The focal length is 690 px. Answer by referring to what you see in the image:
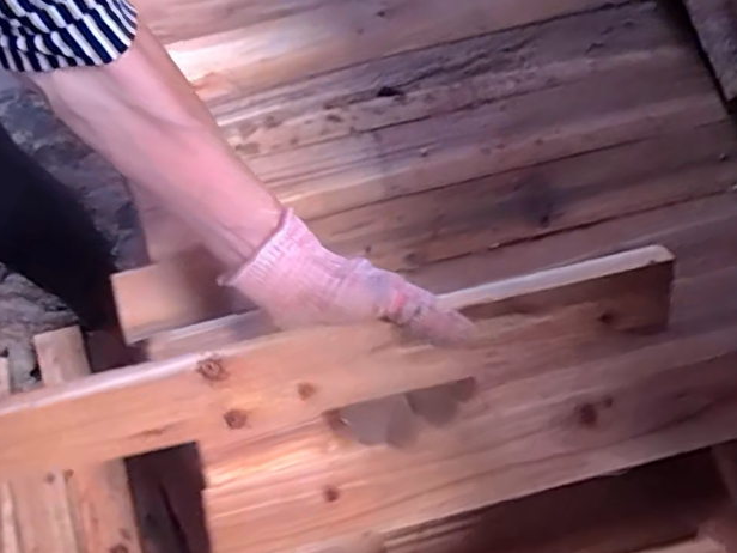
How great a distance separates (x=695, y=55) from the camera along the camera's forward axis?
589 millimetres

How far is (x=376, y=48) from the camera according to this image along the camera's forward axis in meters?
0.593

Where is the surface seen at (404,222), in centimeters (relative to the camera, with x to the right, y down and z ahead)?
(2.9, -4.4, 55.0)

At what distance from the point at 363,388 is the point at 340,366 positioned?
25 millimetres

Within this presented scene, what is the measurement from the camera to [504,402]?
0.519 metres

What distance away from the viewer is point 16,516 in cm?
86.6

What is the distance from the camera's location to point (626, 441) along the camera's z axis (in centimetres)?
51.3

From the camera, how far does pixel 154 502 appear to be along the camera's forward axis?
89.3 centimetres

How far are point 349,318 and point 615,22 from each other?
37.0cm

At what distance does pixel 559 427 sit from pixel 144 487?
607mm

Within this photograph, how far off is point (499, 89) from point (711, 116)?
175 millimetres

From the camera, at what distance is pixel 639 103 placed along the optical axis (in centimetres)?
58.2

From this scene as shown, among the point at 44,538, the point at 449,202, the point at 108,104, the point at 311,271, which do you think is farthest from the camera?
the point at 44,538

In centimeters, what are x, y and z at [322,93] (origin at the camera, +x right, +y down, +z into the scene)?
(-3.9, -15.5, 58.1)

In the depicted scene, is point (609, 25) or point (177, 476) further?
point (177, 476)

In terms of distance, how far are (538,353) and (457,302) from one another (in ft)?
0.254

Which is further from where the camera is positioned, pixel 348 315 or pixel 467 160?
pixel 467 160

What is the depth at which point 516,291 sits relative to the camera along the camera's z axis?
1.465 feet

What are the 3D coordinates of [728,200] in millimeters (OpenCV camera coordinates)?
(287, -61, 559)

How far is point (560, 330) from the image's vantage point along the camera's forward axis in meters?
0.462

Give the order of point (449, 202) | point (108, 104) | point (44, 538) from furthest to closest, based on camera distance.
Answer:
point (44, 538), point (449, 202), point (108, 104)

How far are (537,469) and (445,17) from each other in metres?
0.382

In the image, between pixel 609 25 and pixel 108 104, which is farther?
pixel 609 25
